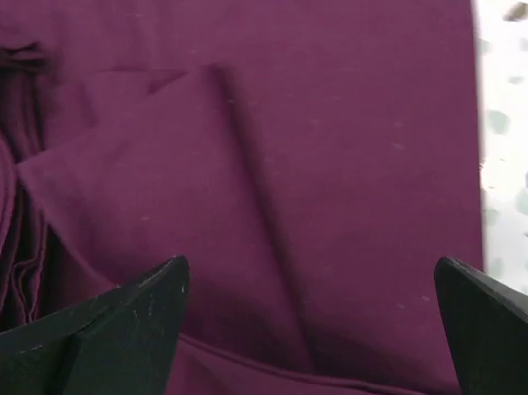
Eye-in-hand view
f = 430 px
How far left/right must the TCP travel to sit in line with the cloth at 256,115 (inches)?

left: 1.4 inches

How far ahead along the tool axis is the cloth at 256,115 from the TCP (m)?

0.141 metres

